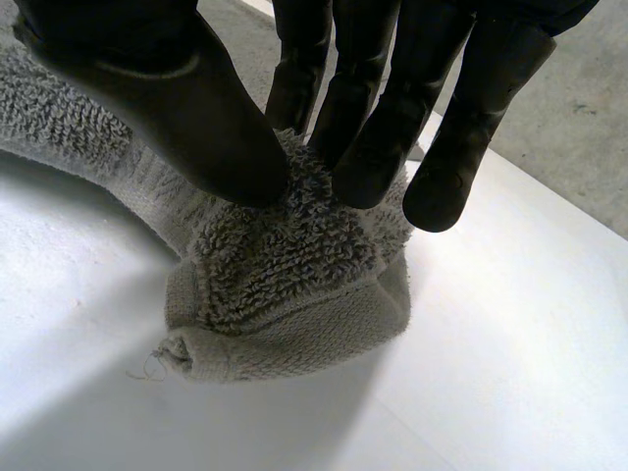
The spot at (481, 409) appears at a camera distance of 6.3 in.
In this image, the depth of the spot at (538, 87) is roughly 21.2 in.
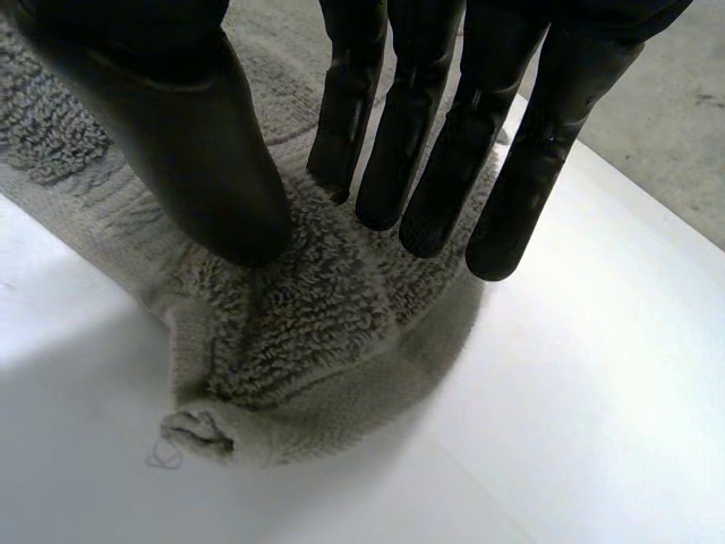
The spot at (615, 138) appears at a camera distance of 21.3 in.
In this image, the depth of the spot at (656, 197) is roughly 21.2 in.
